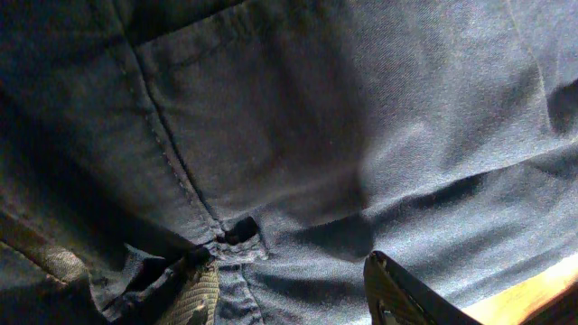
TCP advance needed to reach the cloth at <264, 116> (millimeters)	7
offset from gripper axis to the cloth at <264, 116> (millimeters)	left 6; up 48
